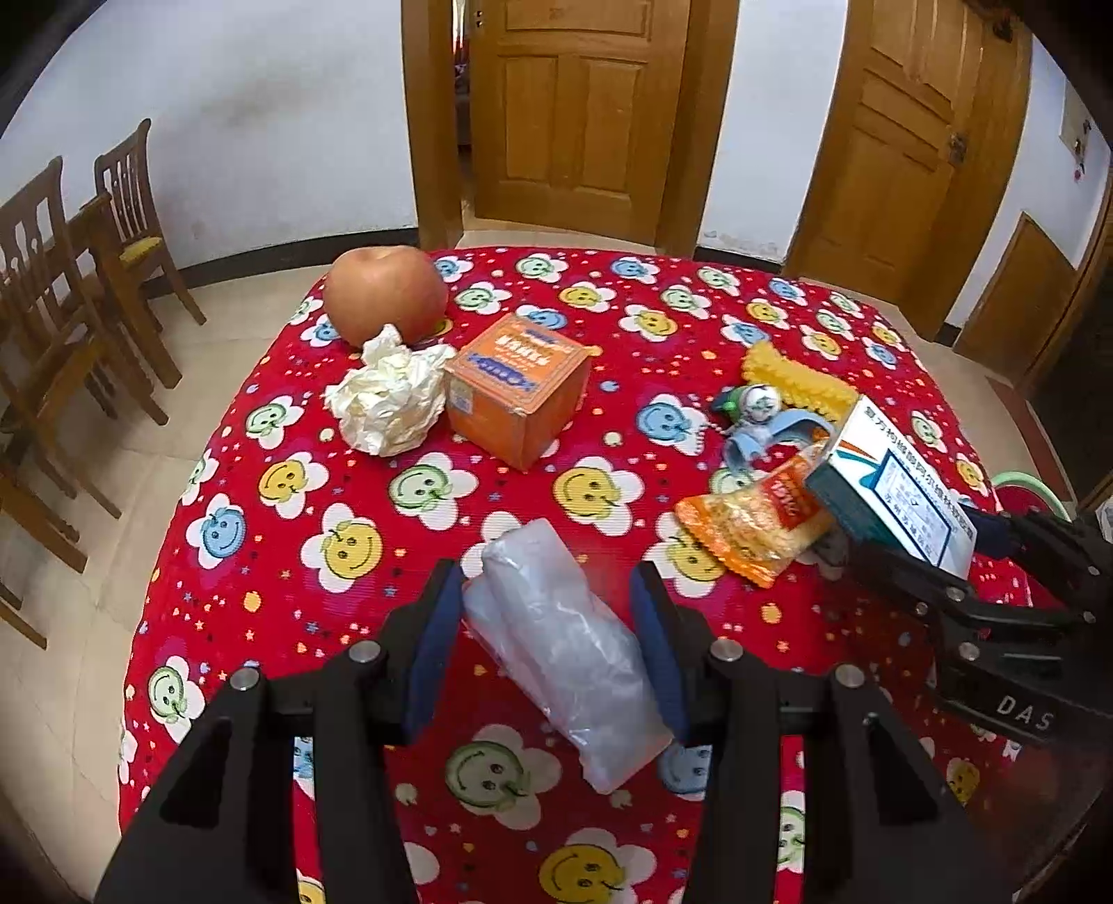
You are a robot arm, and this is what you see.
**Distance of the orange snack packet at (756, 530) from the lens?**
approximately 16 centimetres

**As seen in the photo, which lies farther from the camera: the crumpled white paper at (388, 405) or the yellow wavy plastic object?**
the yellow wavy plastic object

